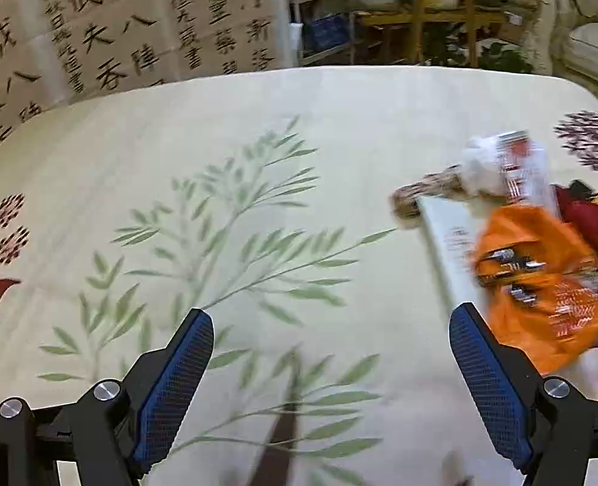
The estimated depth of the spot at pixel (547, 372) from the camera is 11 centimeters.
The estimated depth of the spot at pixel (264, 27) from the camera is 88 centimeters.
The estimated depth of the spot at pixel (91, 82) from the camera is 70 centimeters.
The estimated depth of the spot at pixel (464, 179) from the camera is 20 centimeters.
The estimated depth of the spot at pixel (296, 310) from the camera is 18 centimeters.
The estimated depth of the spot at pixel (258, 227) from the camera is 22 centimeters.
